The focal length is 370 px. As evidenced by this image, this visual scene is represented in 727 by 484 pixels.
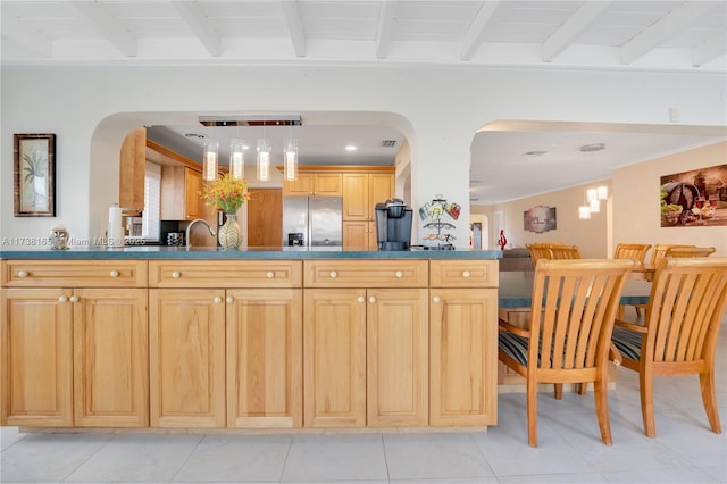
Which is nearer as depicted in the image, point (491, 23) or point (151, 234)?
point (491, 23)

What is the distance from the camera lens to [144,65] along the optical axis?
2430 millimetres

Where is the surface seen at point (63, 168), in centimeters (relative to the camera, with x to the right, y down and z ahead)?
(-196, -48, 239)

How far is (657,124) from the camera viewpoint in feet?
8.43

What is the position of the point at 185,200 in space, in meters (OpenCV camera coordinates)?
(-2.33, -0.54, 4.80)

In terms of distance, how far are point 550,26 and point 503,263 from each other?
10.4 ft

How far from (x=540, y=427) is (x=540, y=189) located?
28.1ft

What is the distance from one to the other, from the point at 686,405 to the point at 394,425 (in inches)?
76.7

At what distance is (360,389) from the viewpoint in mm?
1886

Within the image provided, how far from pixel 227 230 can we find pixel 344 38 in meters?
1.43

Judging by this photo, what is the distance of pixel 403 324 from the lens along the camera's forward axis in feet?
6.21

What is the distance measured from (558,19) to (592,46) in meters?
0.47

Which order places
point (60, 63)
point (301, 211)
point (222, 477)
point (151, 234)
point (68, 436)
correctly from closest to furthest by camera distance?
point (222, 477) → point (68, 436) → point (60, 63) → point (151, 234) → point (301, 211)

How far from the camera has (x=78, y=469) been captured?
1683 millimetres

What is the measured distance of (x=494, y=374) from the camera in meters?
1.91

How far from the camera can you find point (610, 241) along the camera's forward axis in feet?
24.3

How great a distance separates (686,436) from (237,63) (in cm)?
341

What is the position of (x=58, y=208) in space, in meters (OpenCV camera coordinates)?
(-1.99, -0.22, 2.39)

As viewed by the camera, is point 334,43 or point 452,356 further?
point 334,43

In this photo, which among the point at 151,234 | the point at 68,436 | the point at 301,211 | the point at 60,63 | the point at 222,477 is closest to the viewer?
the point at 222,477

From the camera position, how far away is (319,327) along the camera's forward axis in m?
1.88

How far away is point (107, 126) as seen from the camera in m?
2.51

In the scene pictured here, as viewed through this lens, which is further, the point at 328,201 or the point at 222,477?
the point at 328,201
